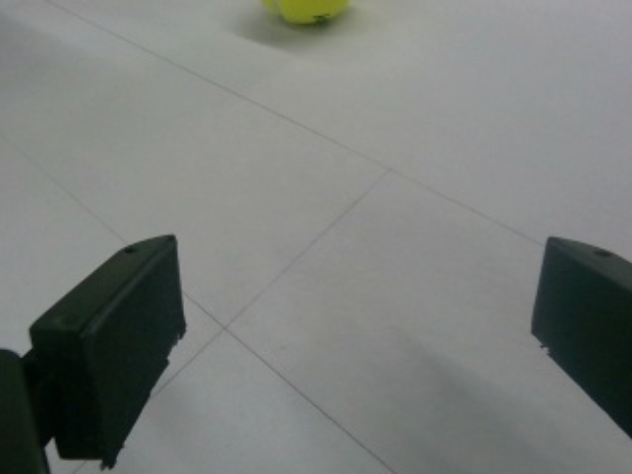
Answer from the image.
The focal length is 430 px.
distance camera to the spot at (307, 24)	26.0 centimeters
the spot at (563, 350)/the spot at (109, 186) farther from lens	the spot at (109, 186)
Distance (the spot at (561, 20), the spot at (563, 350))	24.7 centimeters
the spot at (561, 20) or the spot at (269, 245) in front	the spot at (269, 245)
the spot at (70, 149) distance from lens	19.9 centimeters
